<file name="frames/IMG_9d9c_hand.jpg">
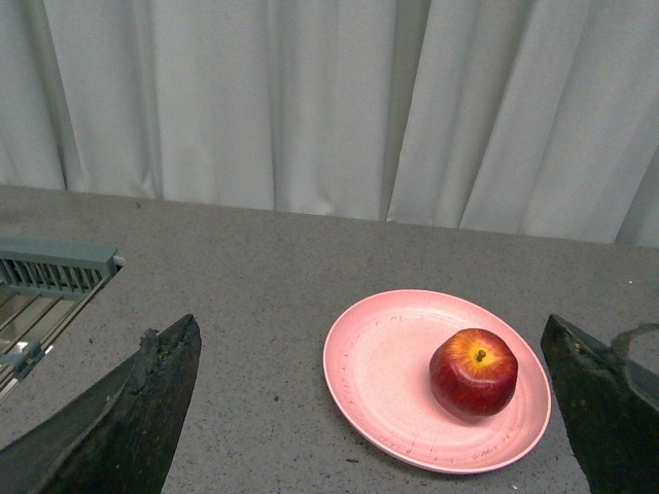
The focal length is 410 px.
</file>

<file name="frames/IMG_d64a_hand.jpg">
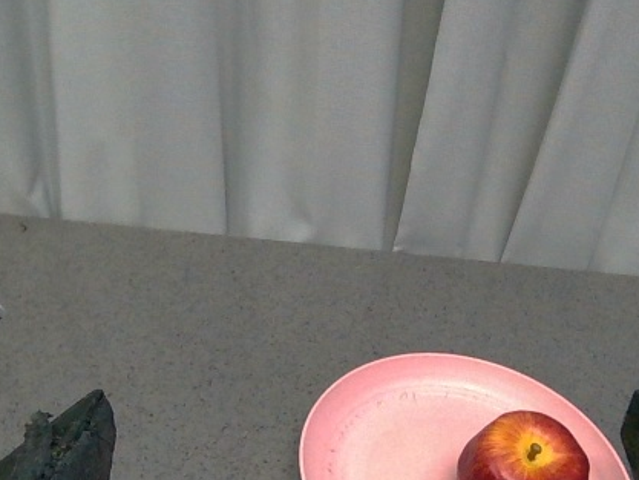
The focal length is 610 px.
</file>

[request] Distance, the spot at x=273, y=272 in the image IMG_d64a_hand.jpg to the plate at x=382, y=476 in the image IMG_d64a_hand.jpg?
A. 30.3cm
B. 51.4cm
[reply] A
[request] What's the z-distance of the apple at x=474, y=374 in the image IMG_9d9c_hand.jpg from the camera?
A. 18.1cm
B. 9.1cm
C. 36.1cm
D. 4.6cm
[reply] C
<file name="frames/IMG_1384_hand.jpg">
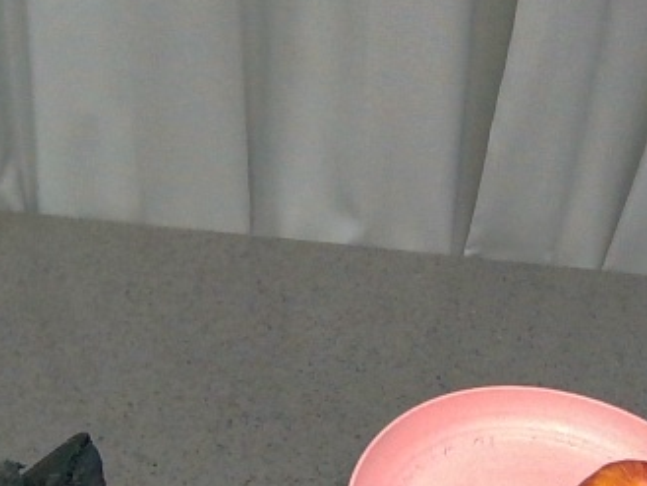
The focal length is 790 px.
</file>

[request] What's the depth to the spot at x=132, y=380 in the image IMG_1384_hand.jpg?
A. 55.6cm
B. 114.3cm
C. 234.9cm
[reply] A
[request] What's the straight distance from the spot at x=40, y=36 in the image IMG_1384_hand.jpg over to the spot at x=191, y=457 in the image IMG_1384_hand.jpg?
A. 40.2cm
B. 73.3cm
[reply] A
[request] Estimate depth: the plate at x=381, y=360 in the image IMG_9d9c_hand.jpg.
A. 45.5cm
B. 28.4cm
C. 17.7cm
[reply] A
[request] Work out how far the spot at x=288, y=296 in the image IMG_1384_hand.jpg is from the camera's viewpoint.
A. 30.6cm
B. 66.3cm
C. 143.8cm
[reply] B
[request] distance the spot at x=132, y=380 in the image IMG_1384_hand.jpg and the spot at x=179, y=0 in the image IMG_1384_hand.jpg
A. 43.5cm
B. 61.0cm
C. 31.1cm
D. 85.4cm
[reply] C
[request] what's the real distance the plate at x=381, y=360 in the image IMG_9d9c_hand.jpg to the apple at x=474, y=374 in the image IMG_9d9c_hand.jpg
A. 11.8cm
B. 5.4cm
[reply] A
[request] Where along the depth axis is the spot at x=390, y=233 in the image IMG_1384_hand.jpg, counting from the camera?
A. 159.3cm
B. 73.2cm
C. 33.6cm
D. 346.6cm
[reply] B
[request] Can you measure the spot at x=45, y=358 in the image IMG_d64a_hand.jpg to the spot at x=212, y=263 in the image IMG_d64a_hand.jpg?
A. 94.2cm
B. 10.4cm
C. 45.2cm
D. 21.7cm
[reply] D
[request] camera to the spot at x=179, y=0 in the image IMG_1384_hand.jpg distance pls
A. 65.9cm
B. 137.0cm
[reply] A
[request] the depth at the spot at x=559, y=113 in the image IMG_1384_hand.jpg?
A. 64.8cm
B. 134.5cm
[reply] A
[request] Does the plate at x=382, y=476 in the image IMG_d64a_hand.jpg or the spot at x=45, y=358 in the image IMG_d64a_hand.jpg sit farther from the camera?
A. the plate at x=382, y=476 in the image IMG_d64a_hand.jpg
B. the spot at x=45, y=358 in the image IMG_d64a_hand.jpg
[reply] B
